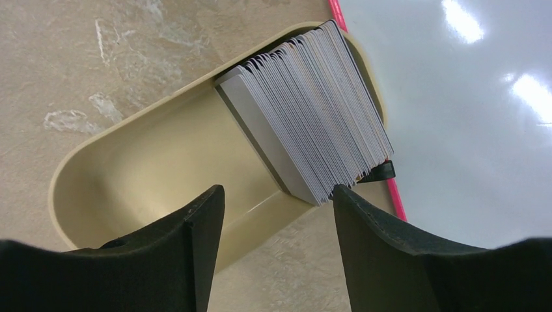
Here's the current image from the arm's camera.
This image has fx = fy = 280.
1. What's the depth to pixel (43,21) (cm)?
approx. 15.1 centimeters
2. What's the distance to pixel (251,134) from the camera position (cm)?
approx. 19.0 centimeters
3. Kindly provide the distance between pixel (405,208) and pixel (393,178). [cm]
approx. 2.8 centimeters
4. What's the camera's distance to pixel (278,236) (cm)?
approx. 22.3 centimeters
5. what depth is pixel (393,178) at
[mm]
approx. 213 millimeters
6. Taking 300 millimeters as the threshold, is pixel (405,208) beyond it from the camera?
no
